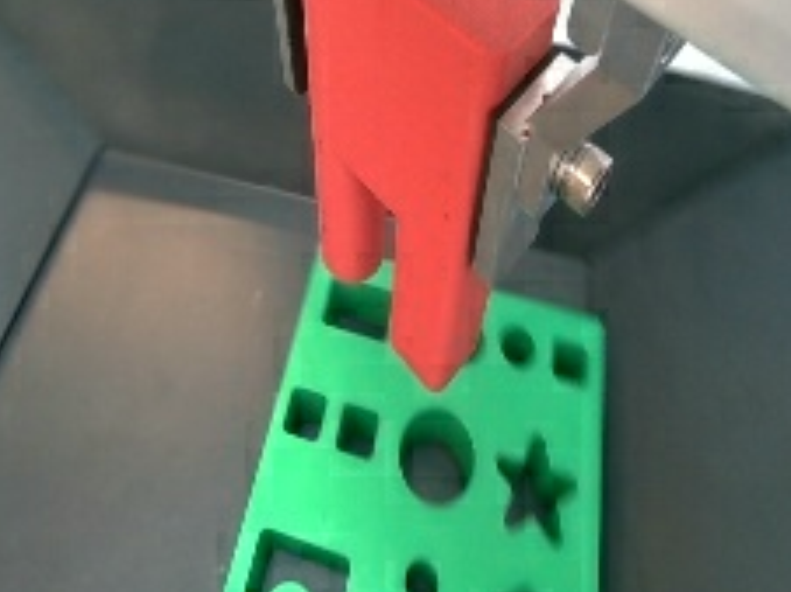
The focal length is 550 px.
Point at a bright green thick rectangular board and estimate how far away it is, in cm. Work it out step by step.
Pixel: (456, 513)
Opposite edges: (263, 459), (595, 532)
Size in pixels = √((595 - 263)² + (532 - 459)²) = 340 px
Actual size ≈ 22.5 cm
Distance from the camera = focal length · actual size / size in pixels = 550 · 22.5 / 340 = 36.4 cm
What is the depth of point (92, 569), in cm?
39.3
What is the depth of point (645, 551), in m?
0.36
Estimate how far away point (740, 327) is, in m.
0.37
